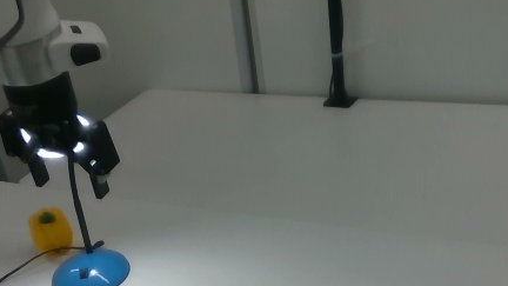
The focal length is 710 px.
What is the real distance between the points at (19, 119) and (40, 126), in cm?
2.6
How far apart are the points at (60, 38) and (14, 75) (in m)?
0.06
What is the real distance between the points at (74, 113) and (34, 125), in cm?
4.8
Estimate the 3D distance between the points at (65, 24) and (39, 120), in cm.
11.2
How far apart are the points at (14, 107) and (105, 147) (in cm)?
10.9
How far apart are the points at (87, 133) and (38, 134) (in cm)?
7.2
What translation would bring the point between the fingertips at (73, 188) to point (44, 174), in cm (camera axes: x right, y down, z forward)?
-4.0, -1.9, 0.9
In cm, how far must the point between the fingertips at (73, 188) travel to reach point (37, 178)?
4.8
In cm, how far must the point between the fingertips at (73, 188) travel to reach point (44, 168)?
4.8
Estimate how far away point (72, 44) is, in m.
0.77
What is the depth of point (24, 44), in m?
0.74
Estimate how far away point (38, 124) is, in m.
0.81
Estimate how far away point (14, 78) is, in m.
0.77
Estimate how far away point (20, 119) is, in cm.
81.3
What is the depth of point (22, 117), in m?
0.81
